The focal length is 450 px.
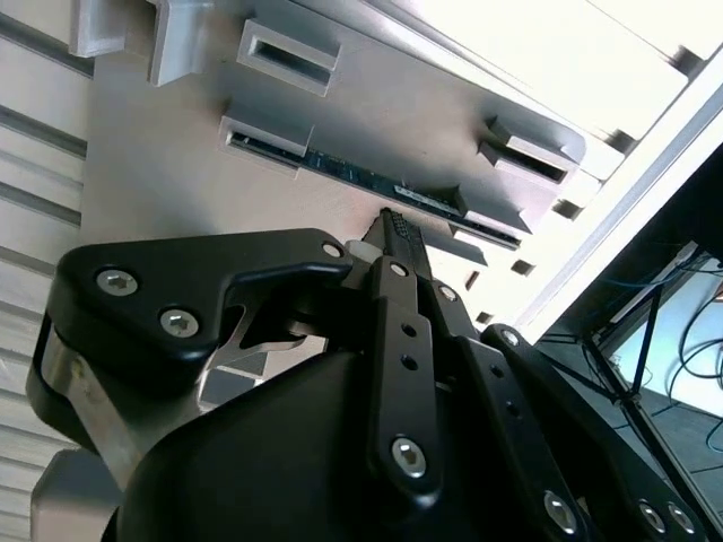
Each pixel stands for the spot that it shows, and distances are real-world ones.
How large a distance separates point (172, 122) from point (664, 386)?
1.554 meters

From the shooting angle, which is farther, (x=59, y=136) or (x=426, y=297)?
(x=59, y=136)

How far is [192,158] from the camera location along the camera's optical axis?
208mm

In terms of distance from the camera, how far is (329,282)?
0.117 m

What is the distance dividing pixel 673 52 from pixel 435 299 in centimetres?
16.5

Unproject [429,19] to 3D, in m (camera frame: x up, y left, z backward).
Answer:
(0.101, -0.029, -0.182)

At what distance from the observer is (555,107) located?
20.2 centimetres

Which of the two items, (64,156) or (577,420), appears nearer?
(577,420)

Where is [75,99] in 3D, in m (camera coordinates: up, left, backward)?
(0.075, 0.128, -0.199)

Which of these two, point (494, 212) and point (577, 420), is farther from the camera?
point (494, 212)

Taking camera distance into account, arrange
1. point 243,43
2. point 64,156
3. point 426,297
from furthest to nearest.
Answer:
point 64,156
point 243,43
point 426,297

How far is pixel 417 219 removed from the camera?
0.223 metres

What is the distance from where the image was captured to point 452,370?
0.334 feet

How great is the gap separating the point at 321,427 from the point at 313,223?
161 millimetres

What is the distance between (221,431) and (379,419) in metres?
0.023

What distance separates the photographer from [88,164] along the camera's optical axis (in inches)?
8.24

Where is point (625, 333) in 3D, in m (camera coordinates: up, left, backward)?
(-0.176, -0.703, -1.177)

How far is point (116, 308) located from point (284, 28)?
14.8 cm

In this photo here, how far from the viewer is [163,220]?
0.225m

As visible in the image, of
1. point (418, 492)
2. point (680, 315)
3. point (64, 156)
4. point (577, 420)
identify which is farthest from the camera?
point (680, 315)

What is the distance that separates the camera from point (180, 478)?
0.183 ft

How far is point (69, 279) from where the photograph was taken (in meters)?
0.073

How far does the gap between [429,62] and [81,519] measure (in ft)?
0.652
